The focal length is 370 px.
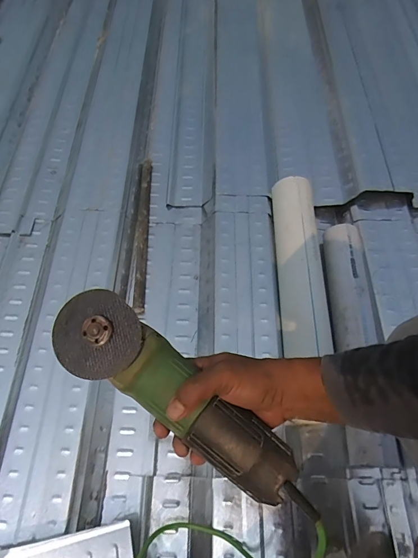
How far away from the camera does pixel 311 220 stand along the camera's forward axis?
760mm

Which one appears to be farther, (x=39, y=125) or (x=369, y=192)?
(x=39, y=125)

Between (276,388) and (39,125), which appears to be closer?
(276,388)

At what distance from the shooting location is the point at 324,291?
70.0 cm

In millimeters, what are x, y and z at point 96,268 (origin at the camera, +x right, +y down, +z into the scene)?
(-231, -21, 763)

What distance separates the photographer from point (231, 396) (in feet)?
1.116

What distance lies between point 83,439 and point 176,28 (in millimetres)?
1296

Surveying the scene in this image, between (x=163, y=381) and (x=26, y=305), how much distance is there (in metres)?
0.530

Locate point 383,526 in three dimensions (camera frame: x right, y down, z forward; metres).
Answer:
(0.283, 0.401, 0.599)

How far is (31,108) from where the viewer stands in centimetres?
104.3

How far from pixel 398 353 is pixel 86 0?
1.651 metres

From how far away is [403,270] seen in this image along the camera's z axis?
77.0cm

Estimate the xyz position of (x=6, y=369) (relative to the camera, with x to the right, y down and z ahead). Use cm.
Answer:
(-38.0, 17.0, 69.3)

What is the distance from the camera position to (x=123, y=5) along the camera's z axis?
131.1 centimetres

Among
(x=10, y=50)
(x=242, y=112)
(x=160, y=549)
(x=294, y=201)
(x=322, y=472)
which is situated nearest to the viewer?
(x=160, y=549)

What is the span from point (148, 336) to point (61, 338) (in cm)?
8.1

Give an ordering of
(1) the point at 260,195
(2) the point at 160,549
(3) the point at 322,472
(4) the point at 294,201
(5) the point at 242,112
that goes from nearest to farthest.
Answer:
(2) the point at 160,549 < (3) the point at 322,472 < (4) the point at 294,201 < (1) the point at 260,195 < (5) the point at 242,112

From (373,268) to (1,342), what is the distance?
0.767m

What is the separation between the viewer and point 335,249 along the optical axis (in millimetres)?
769

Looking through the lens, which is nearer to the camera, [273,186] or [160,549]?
[160,549]

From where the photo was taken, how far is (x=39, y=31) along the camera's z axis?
1.318 metres

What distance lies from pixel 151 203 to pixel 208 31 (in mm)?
758

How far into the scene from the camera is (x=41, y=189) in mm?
911
